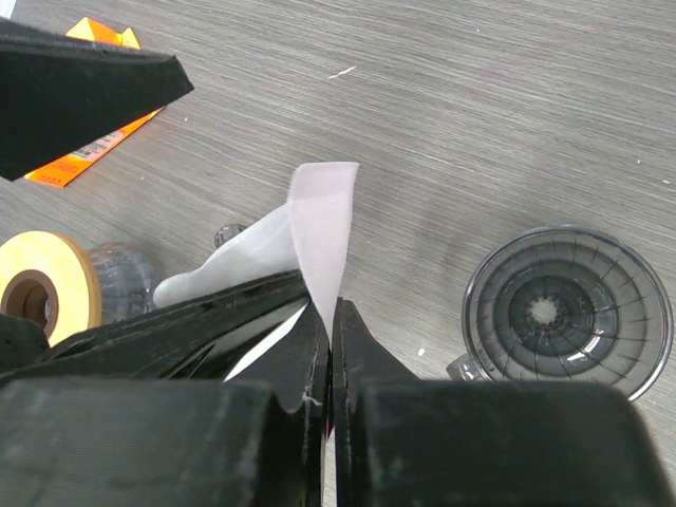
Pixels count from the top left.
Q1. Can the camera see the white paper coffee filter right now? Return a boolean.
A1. True

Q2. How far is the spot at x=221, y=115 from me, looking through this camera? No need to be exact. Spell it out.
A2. Forty-three centimetres

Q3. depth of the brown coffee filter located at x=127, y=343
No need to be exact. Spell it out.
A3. No brown coffee filter in view

